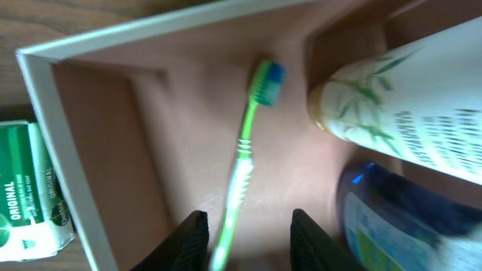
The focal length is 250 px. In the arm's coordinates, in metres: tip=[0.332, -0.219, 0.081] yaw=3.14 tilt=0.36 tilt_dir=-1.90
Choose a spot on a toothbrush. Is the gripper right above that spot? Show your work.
Toothbrush: at (265, 87)
Going straight down, the gripper lands at: (227, 167)
Error right in the image ≈ 0.027 m
Error up in the image ≈ 0.059 m
Image right, in the arm's axes = (cos(yaw), sin(yaw)) = (cos(3.14), sin(3.14)) = (-1.000, 0.002)
Image up, in the arm's axes = (-sin(yaw), cos(yaw)) = (-0.002, -1.000)
Move = error right × image right + error up × image up = 0.027 × (-1.000, 0.002) + 0.059 × (-0.002, -1.000) = (-0.027, -0.059) m
Goal = tip + move = (0.332, -0.219) + (-0.027, -0.059) = (0.305, -0.278) m
Length of the move = √((-0.027)² + (-0.059)²) = 0.065 m
Lined up (within 0.02 m)? 0.065 ≥ 0.02, so no
